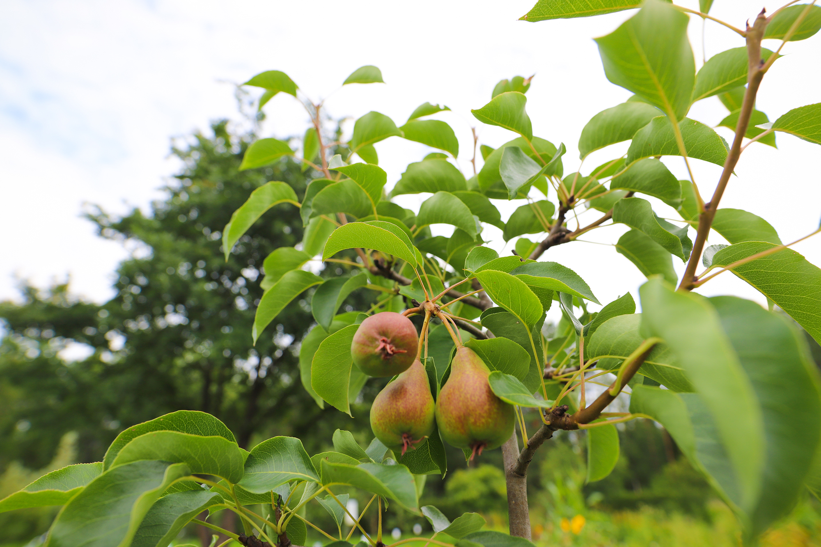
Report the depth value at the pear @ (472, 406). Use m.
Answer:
It's 0.282 m away.
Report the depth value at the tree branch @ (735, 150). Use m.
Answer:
It's 0.256 m away.
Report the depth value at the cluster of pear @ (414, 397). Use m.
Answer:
It's 0.296 m away.
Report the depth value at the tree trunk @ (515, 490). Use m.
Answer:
It's 0.406 m away.
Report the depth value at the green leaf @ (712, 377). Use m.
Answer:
It's 0.166 m away.
